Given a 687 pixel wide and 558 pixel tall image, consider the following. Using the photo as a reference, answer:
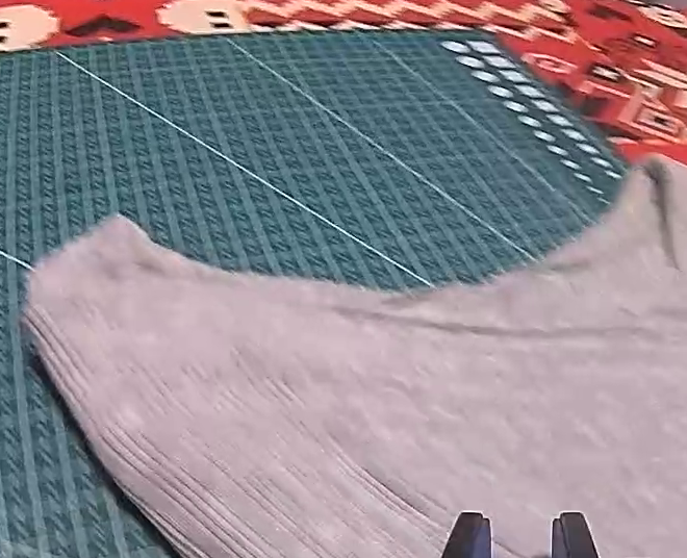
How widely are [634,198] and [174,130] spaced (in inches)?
7.92

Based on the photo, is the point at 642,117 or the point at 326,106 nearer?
the point at 326,106

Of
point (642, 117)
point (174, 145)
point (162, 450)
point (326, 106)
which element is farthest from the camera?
point (642, 117)

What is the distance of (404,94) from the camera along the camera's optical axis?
387mm

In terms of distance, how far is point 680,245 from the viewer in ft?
0.96

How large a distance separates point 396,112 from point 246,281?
0.16m

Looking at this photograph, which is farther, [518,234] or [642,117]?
[642,117]

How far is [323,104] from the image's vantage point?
36.8 centimetres

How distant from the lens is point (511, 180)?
33.7 centimetres

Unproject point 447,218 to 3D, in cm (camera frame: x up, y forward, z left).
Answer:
(2.4, 30.8, -4.1)

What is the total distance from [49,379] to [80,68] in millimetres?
205

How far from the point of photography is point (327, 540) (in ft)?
0.56

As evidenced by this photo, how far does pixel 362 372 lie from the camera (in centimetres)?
22.0

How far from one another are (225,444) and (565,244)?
0.579 feet

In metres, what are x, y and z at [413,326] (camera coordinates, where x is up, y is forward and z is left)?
(-0.014, 0.236, -0.021)

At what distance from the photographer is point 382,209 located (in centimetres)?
30.7

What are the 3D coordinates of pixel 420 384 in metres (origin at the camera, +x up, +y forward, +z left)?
(-0.030, 0.219, -0.022)

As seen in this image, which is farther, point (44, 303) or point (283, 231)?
point (283, 231)

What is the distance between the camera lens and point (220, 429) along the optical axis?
7.48 inches

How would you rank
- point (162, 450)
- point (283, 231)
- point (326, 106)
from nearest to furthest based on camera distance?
1. point (162, 450)
2. point (283, 231)
3. point (326, 106)

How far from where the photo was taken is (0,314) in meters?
0.24

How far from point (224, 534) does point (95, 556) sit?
0.04m

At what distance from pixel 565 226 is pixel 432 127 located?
86 mm
